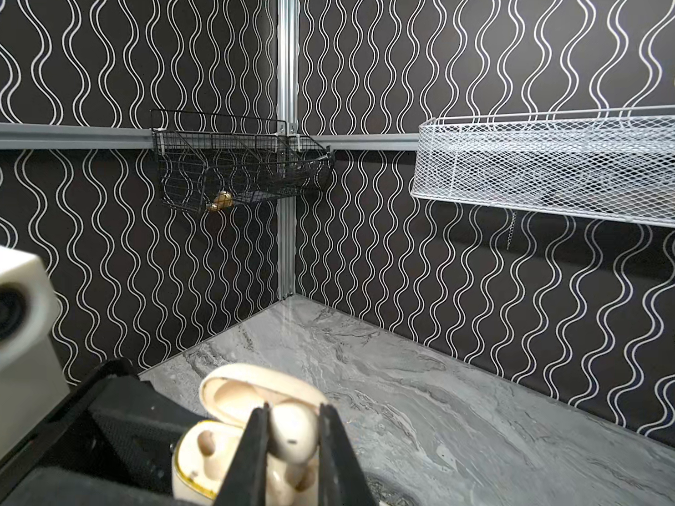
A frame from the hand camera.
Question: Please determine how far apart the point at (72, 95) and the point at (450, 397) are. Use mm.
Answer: roughly 747 mm

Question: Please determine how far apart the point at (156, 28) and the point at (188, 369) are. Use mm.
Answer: roughly 567 mm

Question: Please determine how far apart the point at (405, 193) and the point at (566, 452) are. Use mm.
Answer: roughly 467 mm

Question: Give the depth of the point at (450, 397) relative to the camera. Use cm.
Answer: It's roughly 55.0 cm from the lens.

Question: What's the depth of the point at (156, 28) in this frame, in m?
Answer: 0.475 m.

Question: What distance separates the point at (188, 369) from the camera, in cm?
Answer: Looks like 53.7 cm.

